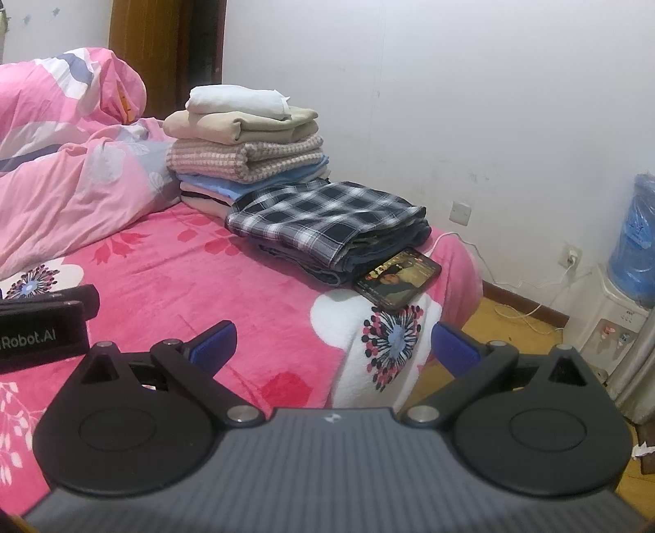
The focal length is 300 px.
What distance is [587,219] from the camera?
84.2 cm

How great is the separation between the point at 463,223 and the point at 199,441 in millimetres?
1291

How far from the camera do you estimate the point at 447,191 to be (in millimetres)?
1189

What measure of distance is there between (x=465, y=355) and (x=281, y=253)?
37.8 cm

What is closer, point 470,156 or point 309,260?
point 309,260

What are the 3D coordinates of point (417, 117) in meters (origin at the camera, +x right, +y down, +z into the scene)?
(0.350, -0.566, 1.151)

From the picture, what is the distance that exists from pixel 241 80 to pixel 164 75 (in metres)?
0.803

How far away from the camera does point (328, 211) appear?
0.494 metres

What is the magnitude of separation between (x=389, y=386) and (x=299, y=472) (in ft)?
1.226

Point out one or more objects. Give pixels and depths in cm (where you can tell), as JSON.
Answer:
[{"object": "pink floral bed", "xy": [172, 279], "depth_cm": 41.1}, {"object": "water dispenser", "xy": [632, 262]}, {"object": "lit phone", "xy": [399, 279], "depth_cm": 45.0}, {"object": "crumpled pink duvet", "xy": [69, 156]}, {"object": "folded dark plaid garment", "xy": [327, 221], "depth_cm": 41.7}]

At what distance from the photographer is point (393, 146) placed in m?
1.271

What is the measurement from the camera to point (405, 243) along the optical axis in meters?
0.498

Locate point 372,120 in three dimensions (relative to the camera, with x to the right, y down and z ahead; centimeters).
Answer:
(18.0, -60.3, 128.5)

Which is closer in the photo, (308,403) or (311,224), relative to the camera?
(308,403)

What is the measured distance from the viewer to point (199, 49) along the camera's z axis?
6.180 feet

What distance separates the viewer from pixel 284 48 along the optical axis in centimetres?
142.3

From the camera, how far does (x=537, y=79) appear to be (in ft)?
2.567

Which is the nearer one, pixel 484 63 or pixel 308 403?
pixel 308 403
